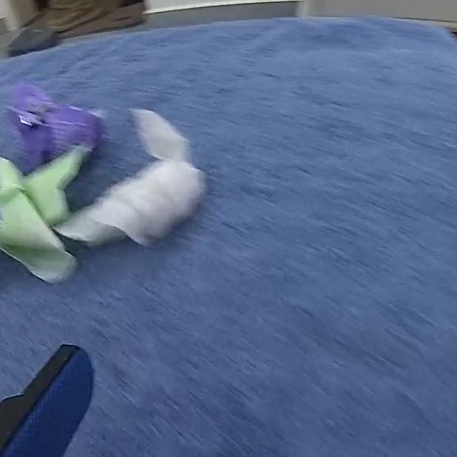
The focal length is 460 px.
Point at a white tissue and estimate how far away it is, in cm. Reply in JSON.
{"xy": [143, 207], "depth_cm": 19.8}
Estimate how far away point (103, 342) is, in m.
0.176
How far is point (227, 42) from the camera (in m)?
0.350
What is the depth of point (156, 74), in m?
0.329
